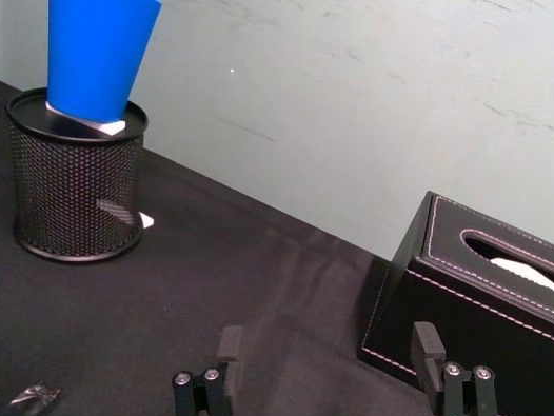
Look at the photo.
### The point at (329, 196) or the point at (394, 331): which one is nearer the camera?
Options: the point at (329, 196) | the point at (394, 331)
the point at (394, 331)

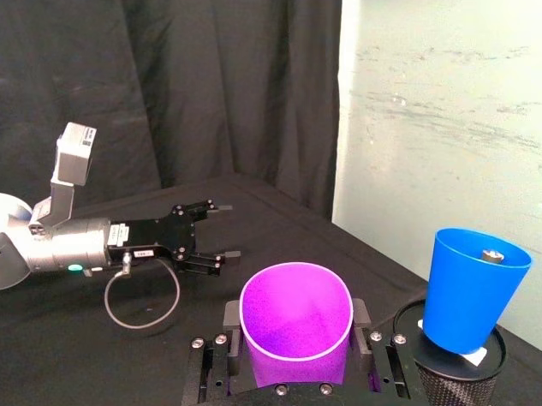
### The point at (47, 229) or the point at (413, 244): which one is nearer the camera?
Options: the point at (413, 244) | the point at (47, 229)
the point at (47, 229)

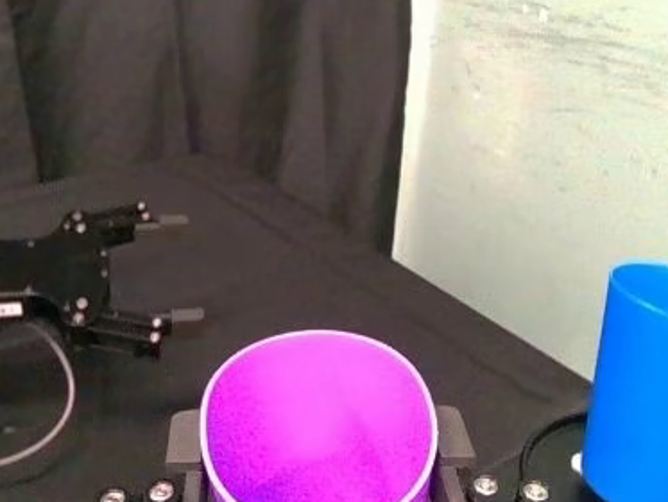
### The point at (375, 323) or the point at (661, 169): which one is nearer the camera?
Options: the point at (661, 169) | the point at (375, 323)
the point at (375, 323)

